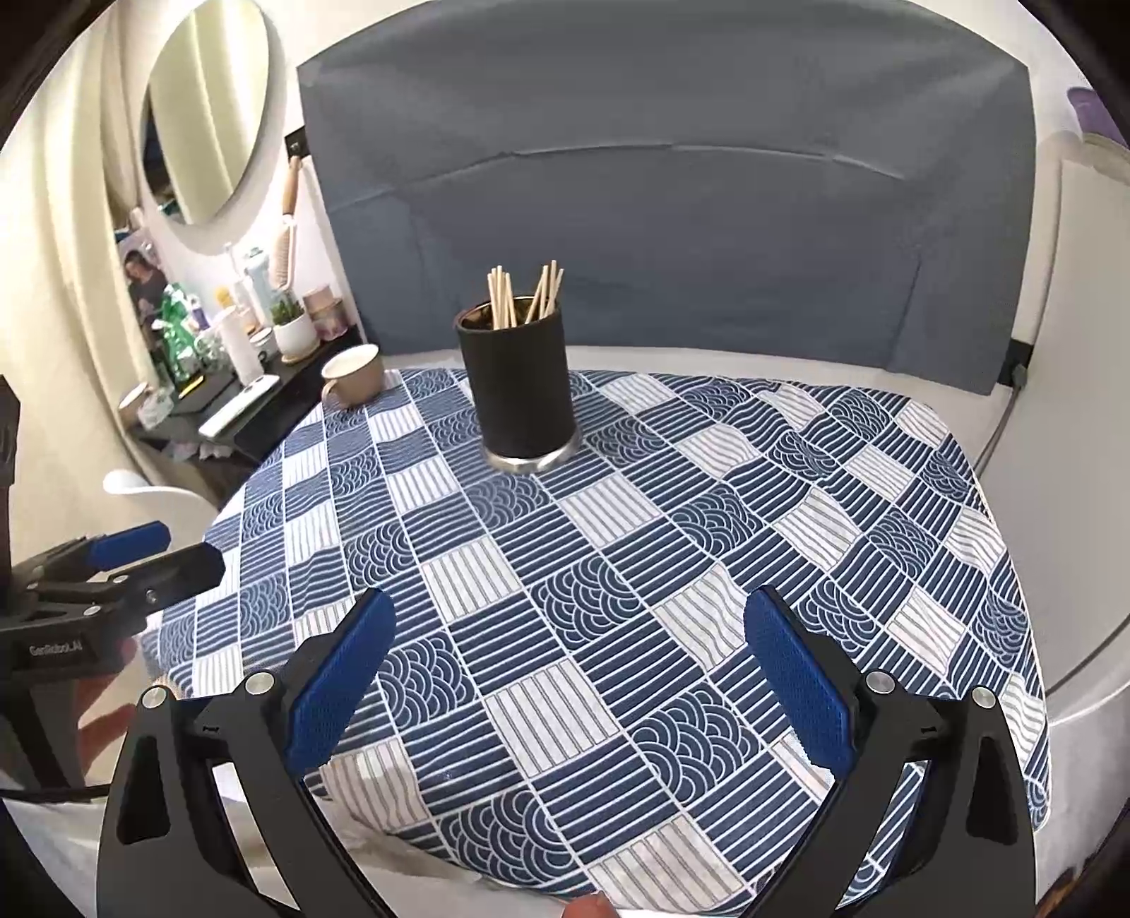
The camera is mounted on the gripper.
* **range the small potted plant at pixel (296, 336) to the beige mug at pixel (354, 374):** 7.6 inches
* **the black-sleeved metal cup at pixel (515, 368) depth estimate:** 15.7 inches
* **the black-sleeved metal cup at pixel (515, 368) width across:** 3.9 inches
